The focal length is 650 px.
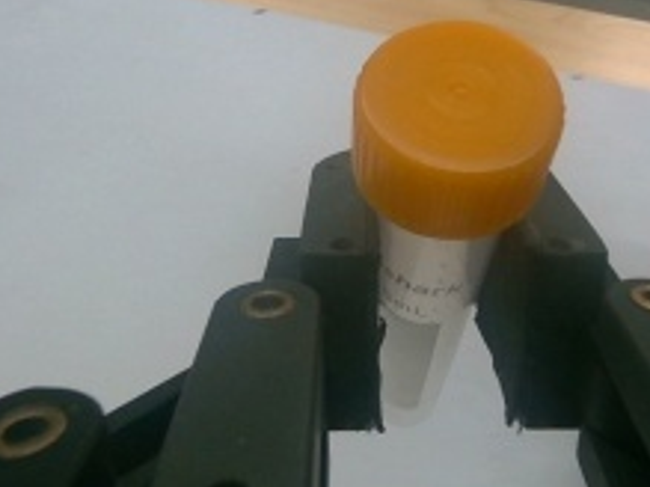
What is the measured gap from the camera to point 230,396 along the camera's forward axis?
6.1 cm

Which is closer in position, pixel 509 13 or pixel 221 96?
pixel 221 96

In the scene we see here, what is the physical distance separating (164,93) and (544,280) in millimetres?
327

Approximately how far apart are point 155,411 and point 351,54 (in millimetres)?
334

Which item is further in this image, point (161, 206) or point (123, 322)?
point (161, 206)

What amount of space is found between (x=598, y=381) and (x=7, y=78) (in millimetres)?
395

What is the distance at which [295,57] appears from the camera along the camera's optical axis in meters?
0.381

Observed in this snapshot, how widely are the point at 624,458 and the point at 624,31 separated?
0.412 meters

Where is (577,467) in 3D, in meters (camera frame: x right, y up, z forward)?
(0.089, -0.079, 0.225)

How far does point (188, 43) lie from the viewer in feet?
1.303

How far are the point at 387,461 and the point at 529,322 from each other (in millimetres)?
170

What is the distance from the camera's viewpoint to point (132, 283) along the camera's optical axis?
0.952ft

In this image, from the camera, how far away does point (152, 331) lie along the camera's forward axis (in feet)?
0.902

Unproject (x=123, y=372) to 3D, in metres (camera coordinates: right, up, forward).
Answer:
(-0.079, -0.051, 0.265)

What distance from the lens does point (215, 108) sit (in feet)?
1.175

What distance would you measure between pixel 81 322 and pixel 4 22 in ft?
0.813

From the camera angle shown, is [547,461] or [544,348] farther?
[547,461]

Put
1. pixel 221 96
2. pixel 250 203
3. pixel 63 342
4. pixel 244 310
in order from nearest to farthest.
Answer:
pixel 244 310, pixel 63 342, pixel 250 203, pixel 221 96

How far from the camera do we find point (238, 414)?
5.8cm

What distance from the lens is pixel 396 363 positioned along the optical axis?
0.109 meters

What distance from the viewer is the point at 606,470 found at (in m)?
0.072

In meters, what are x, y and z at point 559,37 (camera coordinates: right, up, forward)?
(0.156, 0.137, 0.411)

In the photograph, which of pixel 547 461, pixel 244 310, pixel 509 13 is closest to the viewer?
pixel 244 310
